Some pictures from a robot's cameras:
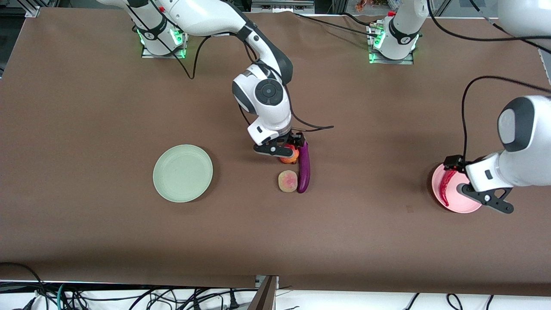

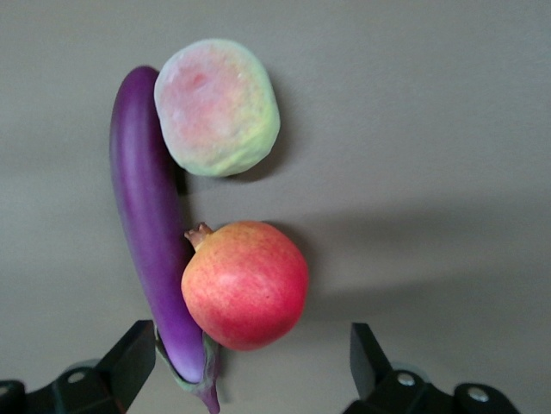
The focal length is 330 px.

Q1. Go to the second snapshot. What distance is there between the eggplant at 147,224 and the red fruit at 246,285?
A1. 82 mm

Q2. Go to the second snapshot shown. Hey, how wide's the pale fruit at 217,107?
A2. 64 mm

